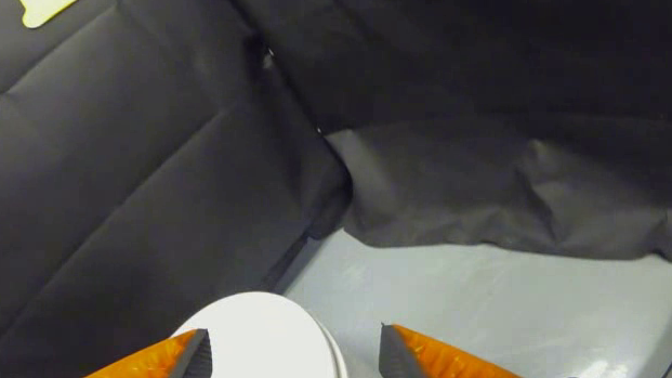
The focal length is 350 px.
What depth would a depth sensor at the camera report for the glossy grey floor located at (547, 311)? Give it in centimetres. Leave out the unit. Answer: 56.4
Measure the straight-line distance from pixel (153, 269) to the glossy grey floor located at (547, 311). Give it in centimetres. Leave out the unit. Answer: 85.0
Relative to the camera, is pixel (410, 36) nearer than pixel (244, 112)? Write 1 for yes and 0 for no. Answer: 1
Depth reading at pixel (339, 115)? Give it in centimetres. Leave out the unit. Answer: 83.8
Is pixel (410, 176) less than 40 cm from the camera? Write 1 for yes and 0 for no. Answer: 0
Tell me how far it is between pixel (199, 182) and pixel (244, 112). Give it in centimetres. Leave out the unit. Answer: 20.9
Tell me the distance from the camera to pixel (199, 182). Give it in centimetres. Leave out the unit. Answer: 74.4
